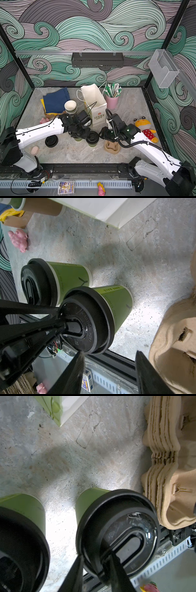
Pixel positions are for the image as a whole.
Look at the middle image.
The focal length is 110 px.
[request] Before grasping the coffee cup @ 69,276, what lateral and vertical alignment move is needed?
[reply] Left: 71 mm / up: 23 mm.
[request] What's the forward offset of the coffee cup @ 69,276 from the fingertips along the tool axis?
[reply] 139 mm.
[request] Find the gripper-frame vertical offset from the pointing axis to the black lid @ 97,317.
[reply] Up: 13 mm.
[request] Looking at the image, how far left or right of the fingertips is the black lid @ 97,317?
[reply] Left: 11 mm.
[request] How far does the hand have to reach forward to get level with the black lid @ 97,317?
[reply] 36 mm.
